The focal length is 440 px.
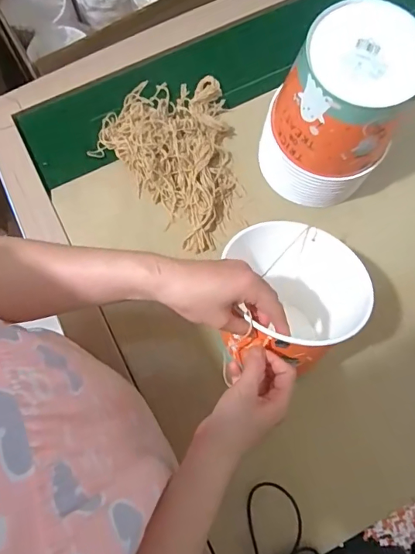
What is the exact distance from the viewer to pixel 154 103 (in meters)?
0.69

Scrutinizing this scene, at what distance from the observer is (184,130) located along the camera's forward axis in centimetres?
65.5

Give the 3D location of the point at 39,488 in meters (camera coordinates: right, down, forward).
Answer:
(-0.104, 0.130, 0.273)

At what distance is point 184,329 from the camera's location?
2.715 feet

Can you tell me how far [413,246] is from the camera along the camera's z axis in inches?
25.64

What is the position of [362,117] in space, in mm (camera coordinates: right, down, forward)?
(160, -165, 459)

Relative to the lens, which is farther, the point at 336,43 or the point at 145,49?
the point at 145,49

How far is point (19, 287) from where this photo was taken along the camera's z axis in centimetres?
38.0

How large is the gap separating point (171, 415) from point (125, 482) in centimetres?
53.1

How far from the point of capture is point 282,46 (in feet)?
2.41

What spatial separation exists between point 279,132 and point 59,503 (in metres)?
0.46

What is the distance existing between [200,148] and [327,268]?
0.853ft

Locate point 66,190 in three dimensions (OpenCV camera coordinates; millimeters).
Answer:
(-213, -131, 665)

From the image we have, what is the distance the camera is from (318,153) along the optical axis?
1.741ft

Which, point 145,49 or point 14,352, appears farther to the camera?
point 145,49

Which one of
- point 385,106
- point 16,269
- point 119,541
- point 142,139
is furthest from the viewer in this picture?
point 142,139

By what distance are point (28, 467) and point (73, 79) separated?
61.2 centimetres

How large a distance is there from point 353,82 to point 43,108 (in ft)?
1.55

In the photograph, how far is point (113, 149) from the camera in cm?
66.2

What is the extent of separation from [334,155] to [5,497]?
0.47 m

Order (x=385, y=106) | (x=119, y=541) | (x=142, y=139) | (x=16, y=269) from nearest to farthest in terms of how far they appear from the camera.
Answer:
(x=119, y=541)
(x=16, y=269)
(x=385, y=106)
(x=142, y=139)

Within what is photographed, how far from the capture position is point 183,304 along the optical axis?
397 mm

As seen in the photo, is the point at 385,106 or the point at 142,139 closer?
the point at 385,106
